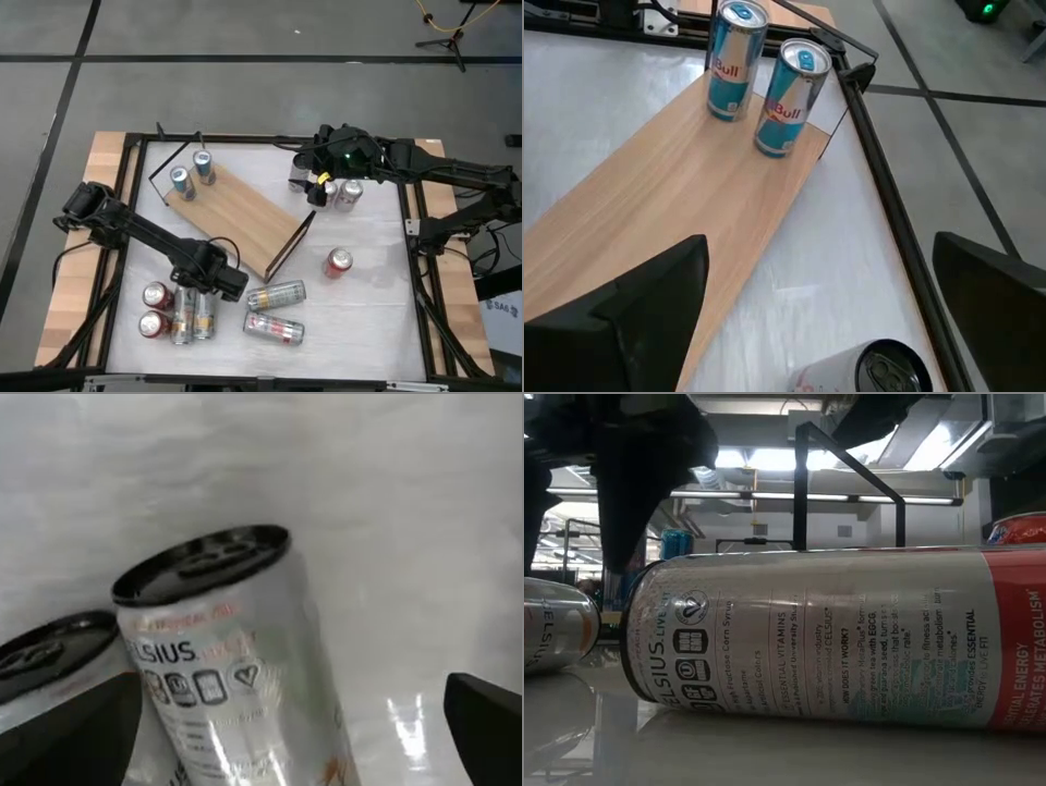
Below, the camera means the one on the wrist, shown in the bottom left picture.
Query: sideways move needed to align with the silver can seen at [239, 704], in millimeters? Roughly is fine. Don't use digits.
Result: thirteen millimetres left
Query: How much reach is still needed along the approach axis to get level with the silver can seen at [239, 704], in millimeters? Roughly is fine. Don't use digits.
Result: five millimetres
